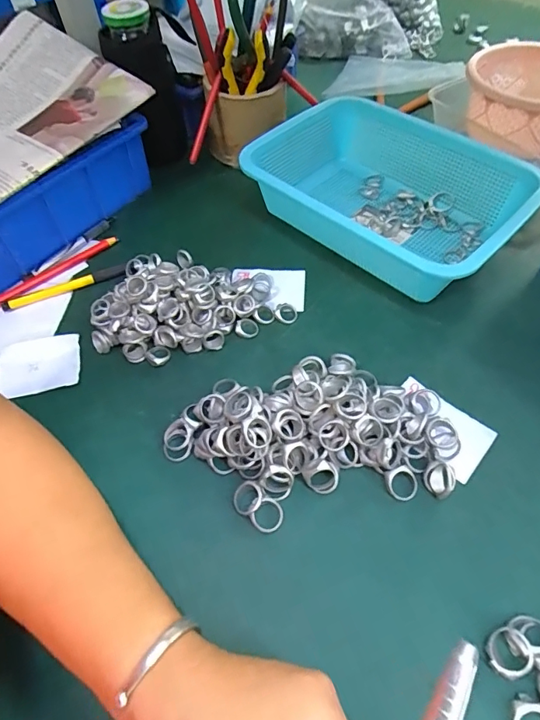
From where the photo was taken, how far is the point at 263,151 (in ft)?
1.587

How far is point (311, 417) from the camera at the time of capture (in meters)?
0.347

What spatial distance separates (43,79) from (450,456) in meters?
0.576

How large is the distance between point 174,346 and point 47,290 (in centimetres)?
16.2

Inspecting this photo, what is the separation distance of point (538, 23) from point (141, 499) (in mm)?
930

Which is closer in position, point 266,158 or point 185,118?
point 266,158

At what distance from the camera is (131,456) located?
35.8cm

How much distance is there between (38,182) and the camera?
0.434 metres

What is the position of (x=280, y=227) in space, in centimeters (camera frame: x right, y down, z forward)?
(1.2, -15.0, 50.9)

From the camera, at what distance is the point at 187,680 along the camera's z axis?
7.68 inches

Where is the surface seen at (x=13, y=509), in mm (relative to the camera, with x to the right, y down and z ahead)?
(-132, 76, 238)

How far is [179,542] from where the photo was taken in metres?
0.321

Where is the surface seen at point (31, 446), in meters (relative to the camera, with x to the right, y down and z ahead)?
(-0.137, 0.049, 0.265)

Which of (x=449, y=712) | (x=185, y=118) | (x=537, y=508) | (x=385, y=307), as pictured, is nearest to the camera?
(x=449, y=712)

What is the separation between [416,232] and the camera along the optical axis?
1.603 ft

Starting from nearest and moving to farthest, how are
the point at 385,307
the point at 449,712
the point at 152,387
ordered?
the point at 449,712 → the point at 152,387 → the point at 385,307

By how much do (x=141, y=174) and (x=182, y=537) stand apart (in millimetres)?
422

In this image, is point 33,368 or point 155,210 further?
point 155,210

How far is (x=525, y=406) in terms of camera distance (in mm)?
377

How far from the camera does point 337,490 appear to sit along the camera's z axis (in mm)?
343

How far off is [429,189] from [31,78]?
47.4 centimetres

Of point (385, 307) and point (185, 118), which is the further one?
point (185, 118)

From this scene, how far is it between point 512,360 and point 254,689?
0.327m
